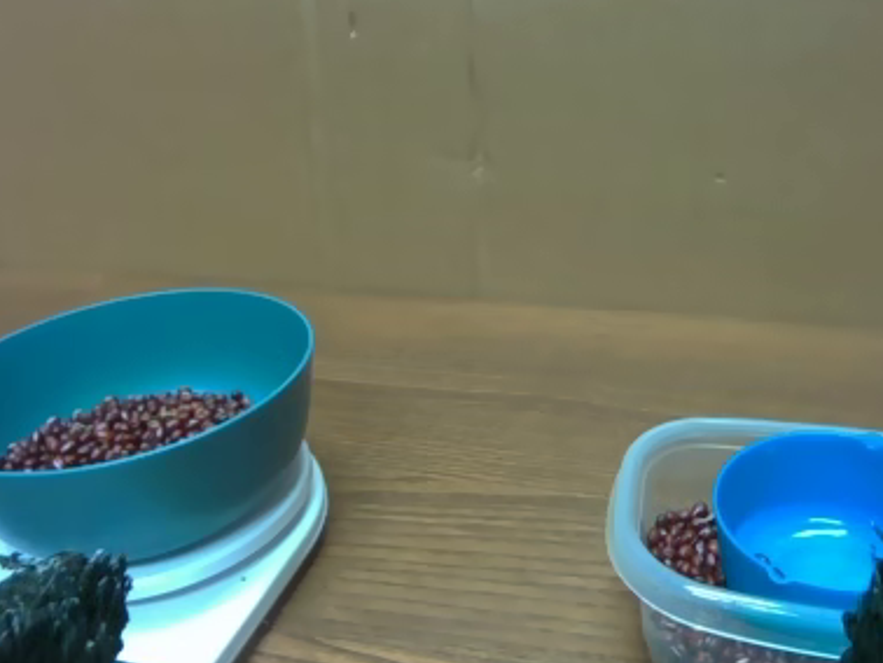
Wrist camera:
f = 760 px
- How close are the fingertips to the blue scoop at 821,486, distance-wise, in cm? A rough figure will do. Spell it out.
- twenty-seven centimetres
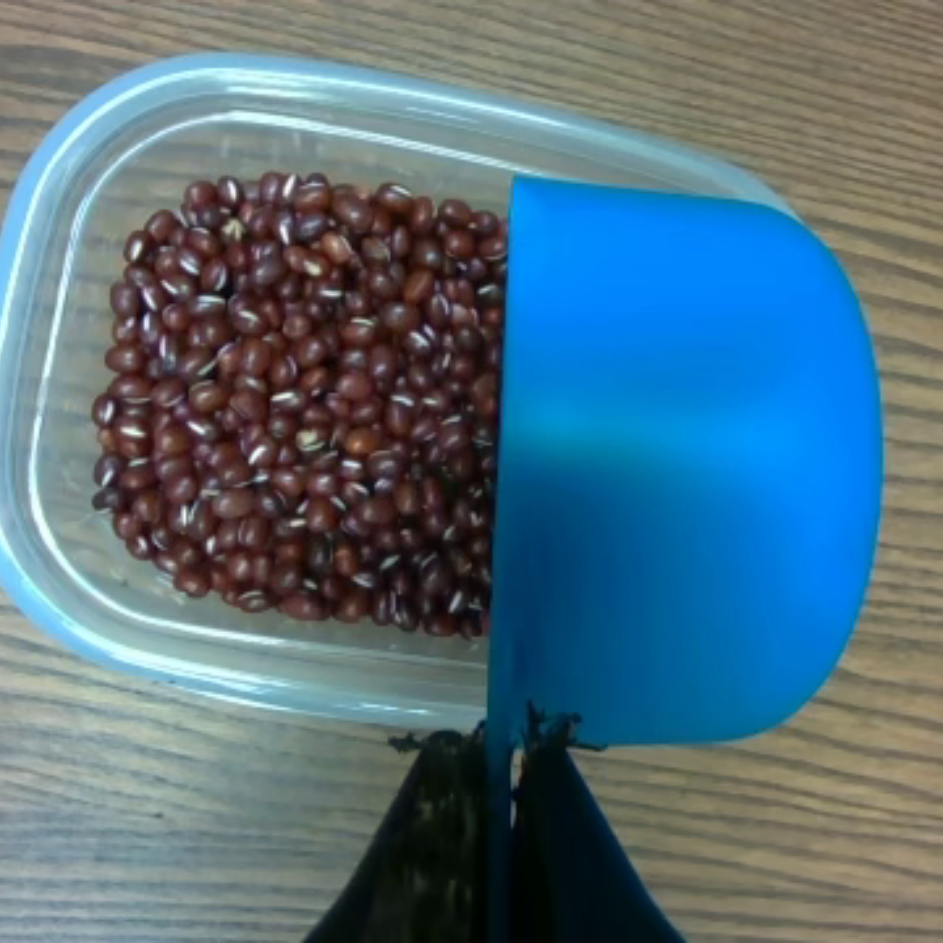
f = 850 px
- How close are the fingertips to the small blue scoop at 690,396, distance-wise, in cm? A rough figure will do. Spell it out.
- five centimetres
